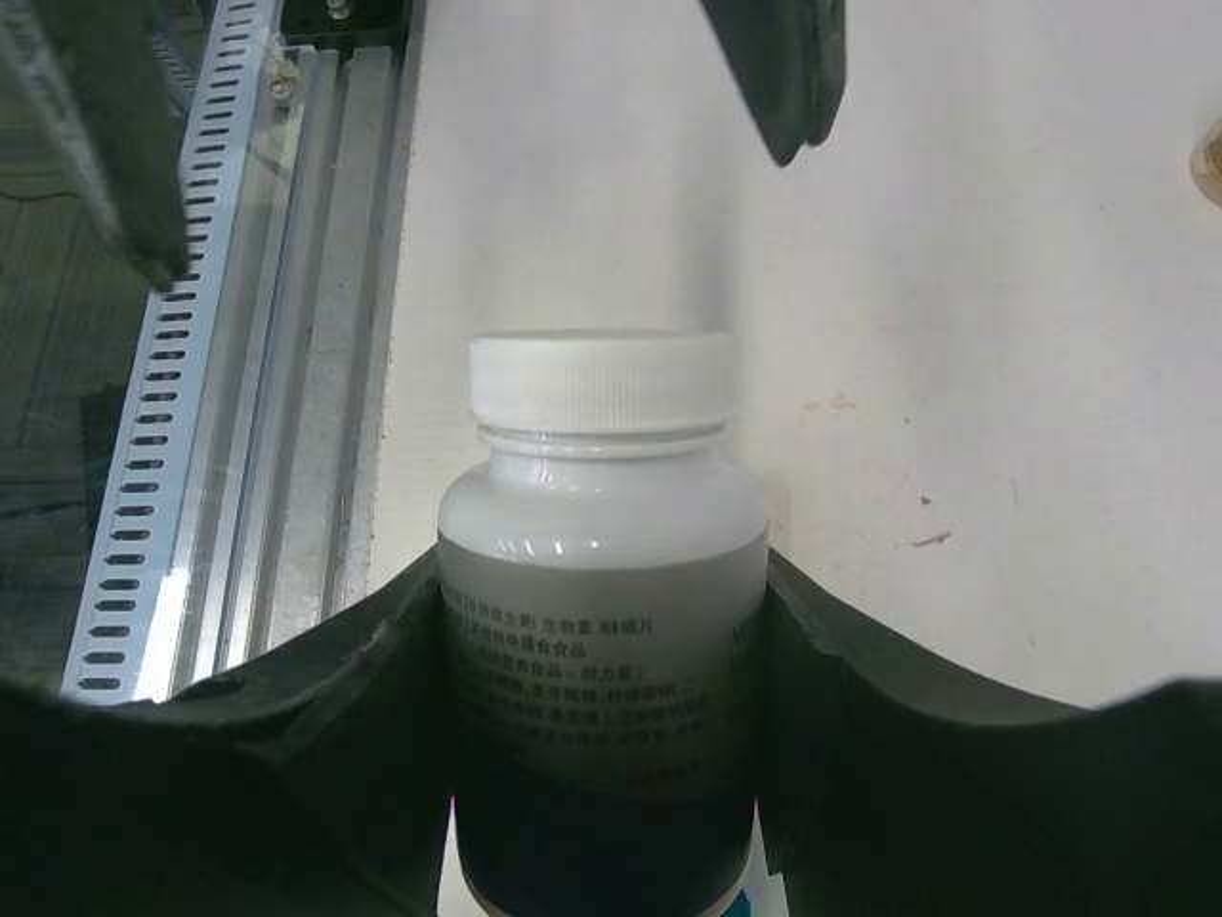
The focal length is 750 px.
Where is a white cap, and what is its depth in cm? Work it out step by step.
Location: (537, 381)
Edges: (472, 382), (732, 382)
Span in pixels = 732 - 472 = 260 px
Physical span: about 3.6 cm
Distance = focal length * physical span / span in pixels = 750 * 3.6 / 260 = 10.4 cm
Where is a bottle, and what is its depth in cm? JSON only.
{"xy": [604, 549], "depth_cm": 9.3}
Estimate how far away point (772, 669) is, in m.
0.11
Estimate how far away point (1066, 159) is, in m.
0.35
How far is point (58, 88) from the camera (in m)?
0.08
